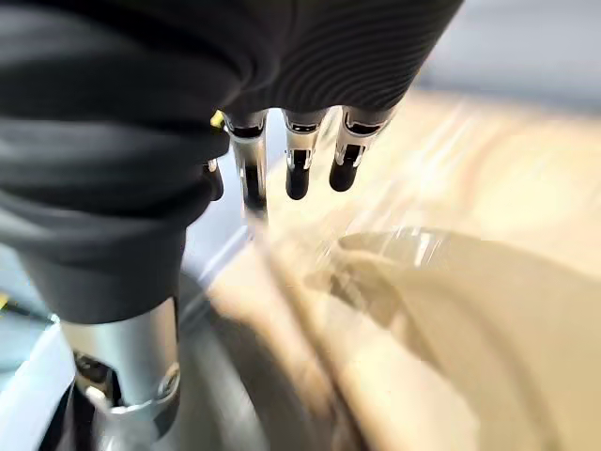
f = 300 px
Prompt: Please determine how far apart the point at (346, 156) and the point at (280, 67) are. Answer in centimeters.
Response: 8.2

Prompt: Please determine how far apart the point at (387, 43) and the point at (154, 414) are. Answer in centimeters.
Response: 11.0

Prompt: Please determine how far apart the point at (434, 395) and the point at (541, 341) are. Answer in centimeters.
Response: 6.6

